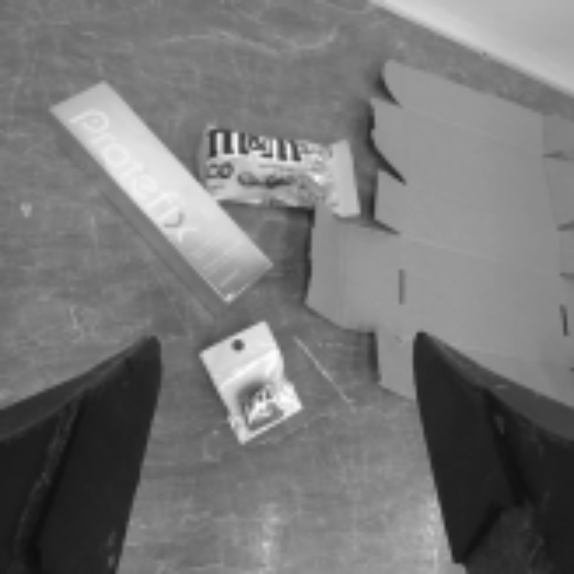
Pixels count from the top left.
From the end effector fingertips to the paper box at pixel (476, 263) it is 32.5 cm.
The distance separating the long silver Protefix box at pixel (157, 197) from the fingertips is 19.0 cm.
